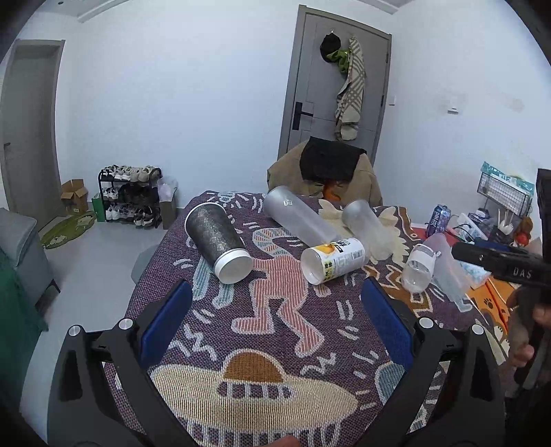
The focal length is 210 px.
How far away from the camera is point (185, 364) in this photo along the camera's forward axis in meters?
0.188

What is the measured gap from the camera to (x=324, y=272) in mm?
314

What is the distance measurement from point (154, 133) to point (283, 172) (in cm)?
127.3

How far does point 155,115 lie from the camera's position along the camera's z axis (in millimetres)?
1434

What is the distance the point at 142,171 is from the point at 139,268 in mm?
1103

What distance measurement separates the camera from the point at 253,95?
1469mm

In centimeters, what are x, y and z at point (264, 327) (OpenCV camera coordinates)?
(-1.4, 14.5, 26.1)

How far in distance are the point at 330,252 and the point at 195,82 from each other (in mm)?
1717

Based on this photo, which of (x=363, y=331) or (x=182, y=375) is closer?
(x=182, y=375)

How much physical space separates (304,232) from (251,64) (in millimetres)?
1565

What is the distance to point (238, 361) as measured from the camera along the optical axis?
20.8 cm

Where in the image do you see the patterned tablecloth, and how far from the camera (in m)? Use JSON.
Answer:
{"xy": [275, 344], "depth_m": 0.236}

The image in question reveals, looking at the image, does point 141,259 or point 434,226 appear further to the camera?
point 141,259

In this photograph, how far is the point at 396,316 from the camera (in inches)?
2.91

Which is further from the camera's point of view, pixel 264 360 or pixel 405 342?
pixel 264 360

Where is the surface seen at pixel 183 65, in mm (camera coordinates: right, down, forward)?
(-748, -1262, 1262)

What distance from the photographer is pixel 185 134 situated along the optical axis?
155.5 centimetres

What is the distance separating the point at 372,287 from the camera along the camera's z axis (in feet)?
0.326
